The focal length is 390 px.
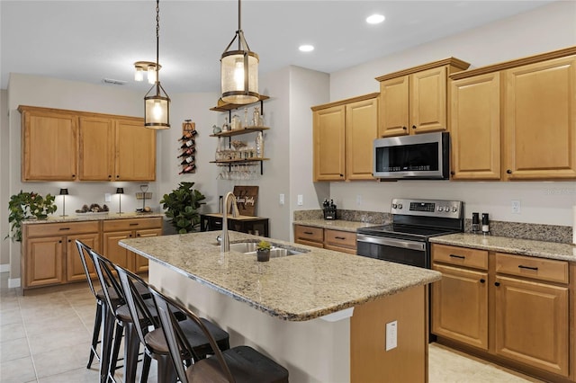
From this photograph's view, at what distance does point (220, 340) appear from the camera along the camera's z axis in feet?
6.16

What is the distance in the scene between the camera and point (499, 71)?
312 cm

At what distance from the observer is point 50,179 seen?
5098 mm

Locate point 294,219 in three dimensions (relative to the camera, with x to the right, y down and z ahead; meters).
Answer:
(0.08, 0.34, 4.70)

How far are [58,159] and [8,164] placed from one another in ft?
4.38

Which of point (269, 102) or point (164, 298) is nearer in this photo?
point (164, 298)

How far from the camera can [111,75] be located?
5109 millimetres

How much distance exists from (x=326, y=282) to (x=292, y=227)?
2949 mm

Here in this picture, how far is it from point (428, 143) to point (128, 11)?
9.31 feet

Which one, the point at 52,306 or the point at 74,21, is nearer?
the point at 74,21

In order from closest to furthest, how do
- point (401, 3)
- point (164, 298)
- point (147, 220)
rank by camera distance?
point (164, 298) → point (401, 3) → point (147, 220)

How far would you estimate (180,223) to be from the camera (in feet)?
18.4

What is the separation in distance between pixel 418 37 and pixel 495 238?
2034mm

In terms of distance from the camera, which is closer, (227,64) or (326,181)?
(227,64)

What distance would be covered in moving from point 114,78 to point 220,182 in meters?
2.09

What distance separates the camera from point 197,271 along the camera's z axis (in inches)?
77.9

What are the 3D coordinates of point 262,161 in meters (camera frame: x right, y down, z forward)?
(-0.34, -0.39, 5.11)

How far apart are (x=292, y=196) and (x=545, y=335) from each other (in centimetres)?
283

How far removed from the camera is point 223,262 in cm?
220

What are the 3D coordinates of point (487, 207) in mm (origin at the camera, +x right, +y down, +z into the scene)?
(1780, 141, 3488)

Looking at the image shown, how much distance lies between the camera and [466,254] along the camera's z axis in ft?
9.95

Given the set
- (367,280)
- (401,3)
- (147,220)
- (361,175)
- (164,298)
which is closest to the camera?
(164,298)

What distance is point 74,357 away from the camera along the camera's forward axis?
3.11 meters
